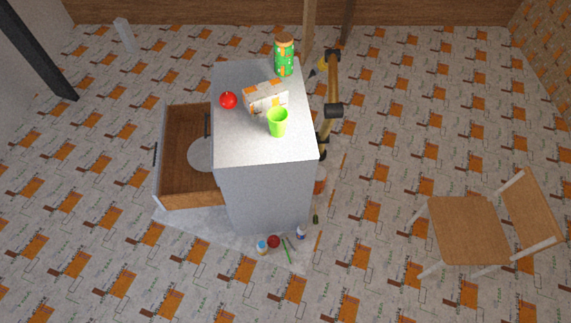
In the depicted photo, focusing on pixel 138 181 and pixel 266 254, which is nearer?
pixel 266 254

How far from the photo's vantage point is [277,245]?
1403 millimetres

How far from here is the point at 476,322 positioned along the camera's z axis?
2.107m

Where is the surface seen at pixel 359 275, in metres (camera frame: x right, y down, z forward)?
(0.522, 0.802, 2.262)

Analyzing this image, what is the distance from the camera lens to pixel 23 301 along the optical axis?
7.042ft

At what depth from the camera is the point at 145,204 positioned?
253.2 cm

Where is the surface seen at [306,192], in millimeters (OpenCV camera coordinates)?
(78, 111, 1163)

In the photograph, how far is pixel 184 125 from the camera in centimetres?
140.9

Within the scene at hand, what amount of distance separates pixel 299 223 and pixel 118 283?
1.557 meters

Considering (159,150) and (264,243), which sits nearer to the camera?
(159,150)

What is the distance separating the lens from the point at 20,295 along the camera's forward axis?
216.7cm

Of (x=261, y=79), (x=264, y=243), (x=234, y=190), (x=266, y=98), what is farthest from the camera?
(x=264, y=243)

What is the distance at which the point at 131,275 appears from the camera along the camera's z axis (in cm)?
224.3

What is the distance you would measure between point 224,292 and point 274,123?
165.4 centimetres

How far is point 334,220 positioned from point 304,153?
1.600m

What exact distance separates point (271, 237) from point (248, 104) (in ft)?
2.151

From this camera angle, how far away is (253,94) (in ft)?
3.311
